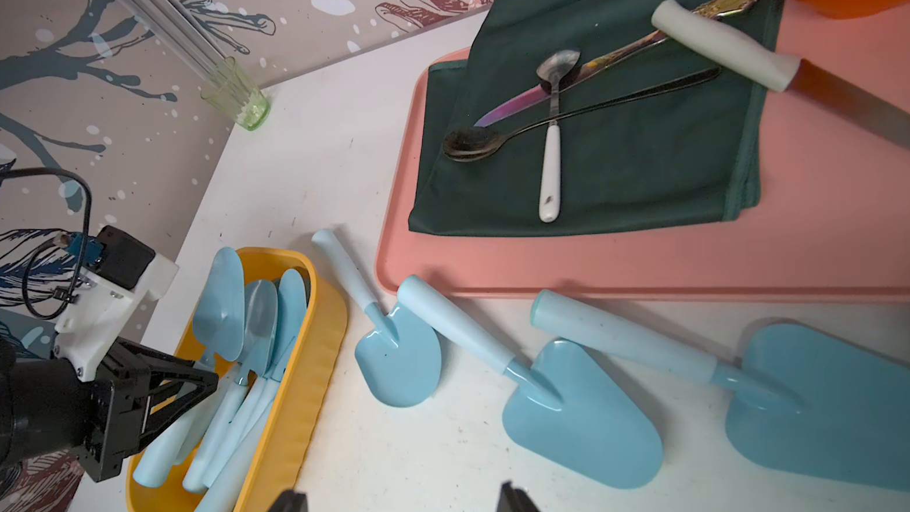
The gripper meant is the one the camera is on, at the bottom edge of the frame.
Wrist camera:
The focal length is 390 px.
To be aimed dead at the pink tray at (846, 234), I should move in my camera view up.
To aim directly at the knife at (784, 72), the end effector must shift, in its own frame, up.
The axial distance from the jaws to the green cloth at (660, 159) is 9 inches.
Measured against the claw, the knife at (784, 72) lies right.
